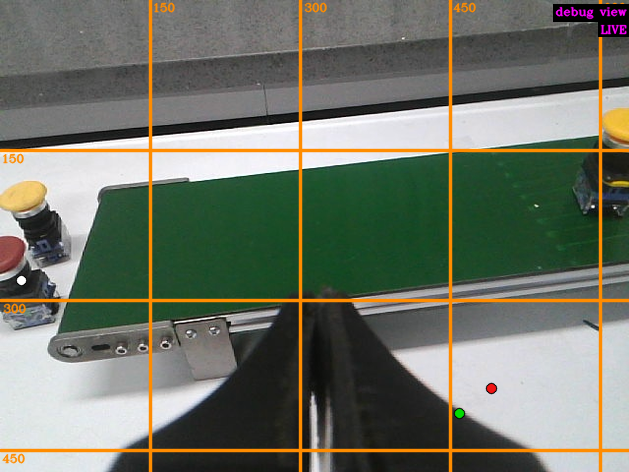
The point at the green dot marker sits 67 millimetres from the camera.
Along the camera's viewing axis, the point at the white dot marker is 374 millimetres out.
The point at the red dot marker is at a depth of 345 millimetres.
